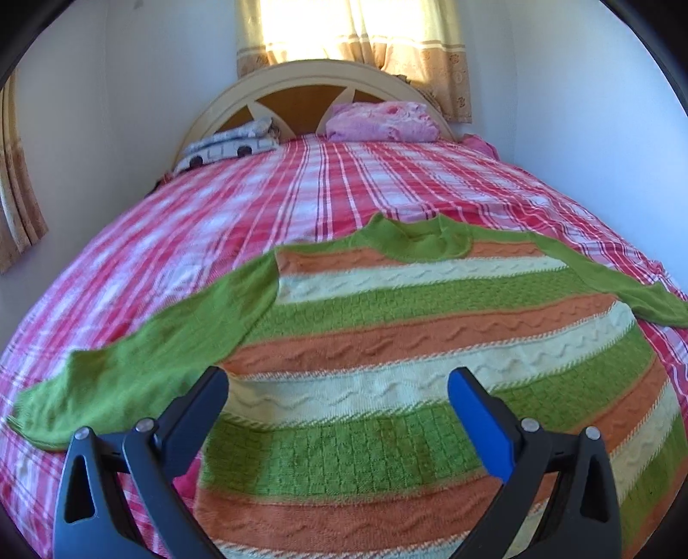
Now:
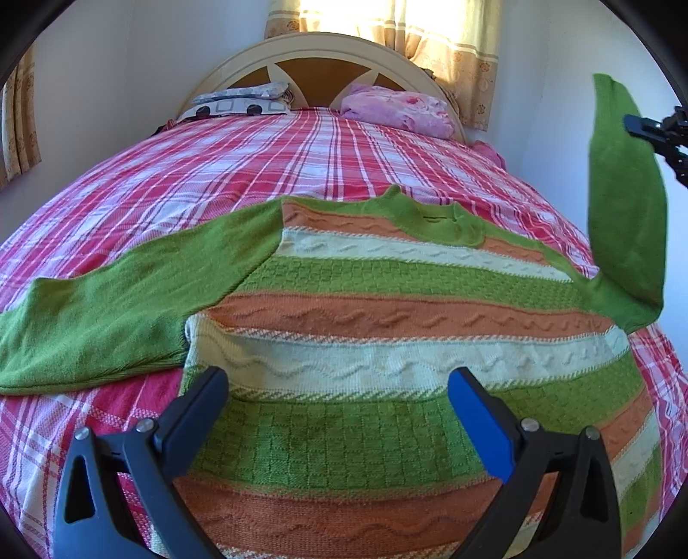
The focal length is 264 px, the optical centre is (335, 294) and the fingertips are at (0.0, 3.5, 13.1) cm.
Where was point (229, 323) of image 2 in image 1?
[240, 371]
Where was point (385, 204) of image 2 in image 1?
[370, 234]
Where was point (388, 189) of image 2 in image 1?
[372, 218]
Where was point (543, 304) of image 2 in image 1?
[534, 300]
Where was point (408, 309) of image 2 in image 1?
[391, 335]
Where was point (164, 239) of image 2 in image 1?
[180, 304]
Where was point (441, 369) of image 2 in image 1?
[422, 385]
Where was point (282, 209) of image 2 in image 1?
[276, 260]
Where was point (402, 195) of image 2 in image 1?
[386, 221]
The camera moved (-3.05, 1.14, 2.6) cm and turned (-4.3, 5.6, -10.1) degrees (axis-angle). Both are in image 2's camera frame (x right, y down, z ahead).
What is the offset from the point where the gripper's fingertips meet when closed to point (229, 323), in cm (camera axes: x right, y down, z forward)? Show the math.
Match in image 1: (240, 371)
Lens distortion: too large to triangulate
Estimated depth: about 15.0 cm
Right of the camera: about -6.4 cm
Down from the camera: about 1.8 cm
From the fingertips = (right, down, depth) - fingertips = (-6.4, 1.8, 15.0) - (0.0, 3.5, 13.1) = (-6.4, -1.7, 1.9) cm
Would closing now pinch that exact spot? no
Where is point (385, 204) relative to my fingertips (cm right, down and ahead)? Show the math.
Match in image 1: (370, 234)
Lens distortion: small
Corrected for the turn = (370, 234) rotated by (4.3, -5.6, 10.1) degrees = (356, 219)
Parallax in x = 356 - 385 = -29 px
Pixels from centre = 356 - 335 = 21 px
Depth = (focal length * move right - pixels from centre * move ahead) / parallax = (264 * (-3.05) - 21 * 2.6) / (-29) = (-805.2 - 54.6) / (-29) = -859.8 / (-29) = 29.6 cm
Right of the camera: about 5.9 cm
Down from the camera: about -10.7 cm
From the fingertips = (right, down, depth) - fingertips = (5.9, -10.7, 29.6) - (0.0, 3.5, 13.1) = (5.9, -14.2, 16.5) cm
Would closing now pinch that exact spot? no
